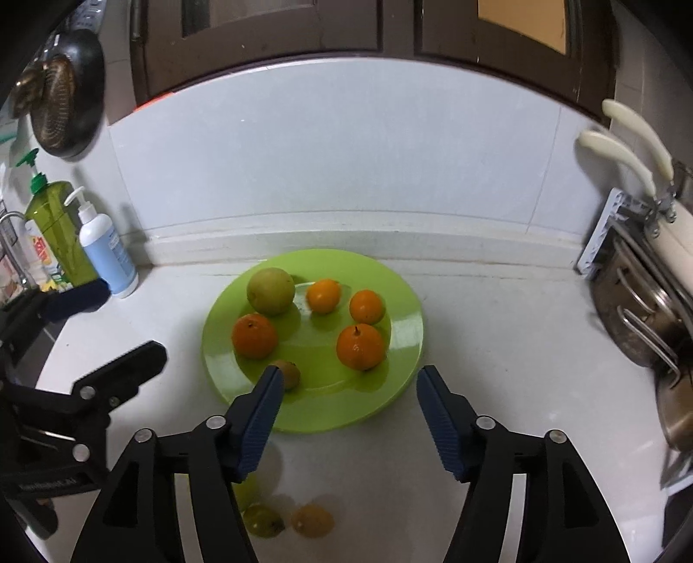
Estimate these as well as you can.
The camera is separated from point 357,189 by 0.298 metres.
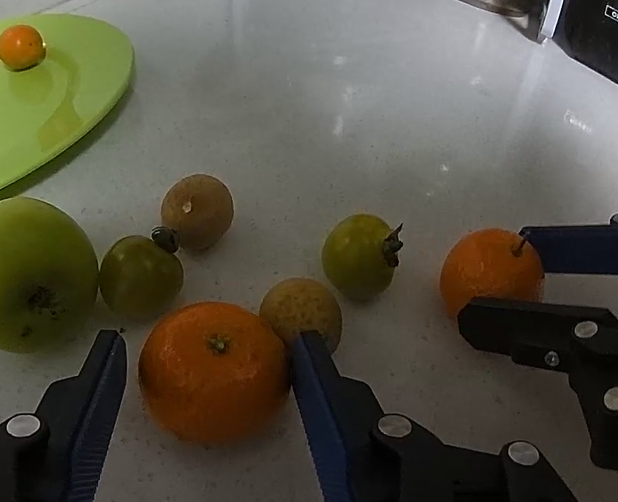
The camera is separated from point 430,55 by 0.325 metres.
